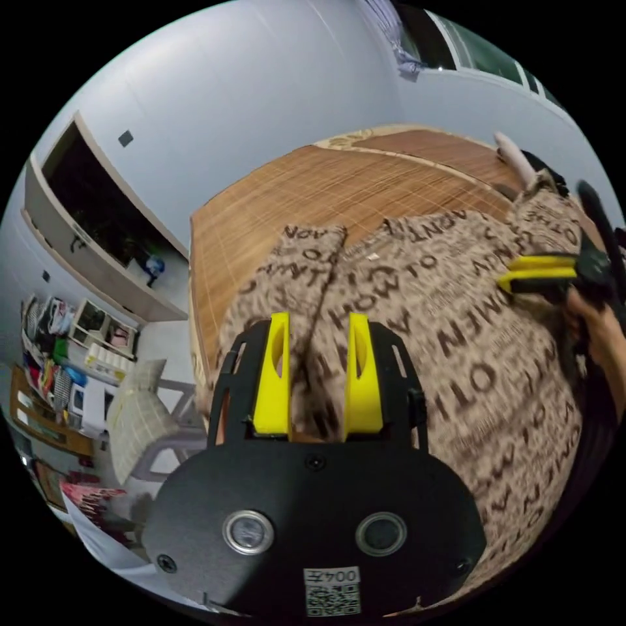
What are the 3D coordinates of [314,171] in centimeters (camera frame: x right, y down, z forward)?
(-0.8, -57.2, 58.6)

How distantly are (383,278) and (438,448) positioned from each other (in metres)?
0.252

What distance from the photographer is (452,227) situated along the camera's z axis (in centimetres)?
27.5

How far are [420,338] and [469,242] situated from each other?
0.220 meters

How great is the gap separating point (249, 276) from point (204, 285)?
0.153 meters

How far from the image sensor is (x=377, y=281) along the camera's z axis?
27.8 cm

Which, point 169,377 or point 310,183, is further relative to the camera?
point 169,377

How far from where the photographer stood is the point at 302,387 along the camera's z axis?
0.774 feet

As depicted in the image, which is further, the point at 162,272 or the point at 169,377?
the point at 162,272

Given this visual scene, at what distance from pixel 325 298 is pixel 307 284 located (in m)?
0.037

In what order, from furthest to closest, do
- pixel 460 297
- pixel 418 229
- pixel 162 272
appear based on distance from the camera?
pixel 162 272 → pixel 418 229 → pixel 460 297

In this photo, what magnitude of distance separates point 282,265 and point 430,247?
0.271m

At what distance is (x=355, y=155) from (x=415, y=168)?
0.963ft

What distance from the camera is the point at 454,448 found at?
0.146 metres

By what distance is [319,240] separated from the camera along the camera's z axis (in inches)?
13.55

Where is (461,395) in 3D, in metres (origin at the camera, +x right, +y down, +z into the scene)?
(0.177, 0.094, 0.171)

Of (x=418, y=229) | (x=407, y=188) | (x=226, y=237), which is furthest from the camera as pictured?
(x=226, y=237)

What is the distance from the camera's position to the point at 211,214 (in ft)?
2.302

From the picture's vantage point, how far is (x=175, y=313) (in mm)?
1419

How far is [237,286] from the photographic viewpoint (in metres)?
0.375

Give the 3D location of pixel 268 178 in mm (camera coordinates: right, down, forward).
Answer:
(-227, -652, 700)

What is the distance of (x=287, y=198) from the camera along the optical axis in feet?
1.701

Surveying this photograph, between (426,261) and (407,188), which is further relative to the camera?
(407,188)
